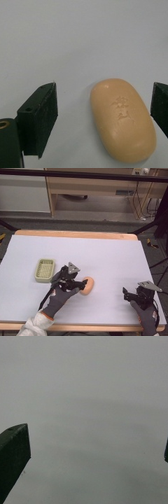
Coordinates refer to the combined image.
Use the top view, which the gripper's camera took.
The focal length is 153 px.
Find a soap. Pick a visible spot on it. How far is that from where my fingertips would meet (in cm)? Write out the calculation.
Where the fingertips would meet: pixel (101, 94), depth ≈ 11.4 cm
Soap: pixel (122, 118), depth ≈ 14.8 cm
Forward = object depth − fingertip depth = 14.8 − 11.4 = 3.4 cm
Right of the fingertips ≈ 2.3 cm
Down from the fingertips ≈ 2.6 cm
Total distance = √(forward² + right² + down²) = √(3.4² + 2.3² + 2.6²) = 4.9 cm
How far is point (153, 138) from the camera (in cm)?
14.4
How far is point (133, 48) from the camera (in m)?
0.236
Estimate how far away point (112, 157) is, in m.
0.143
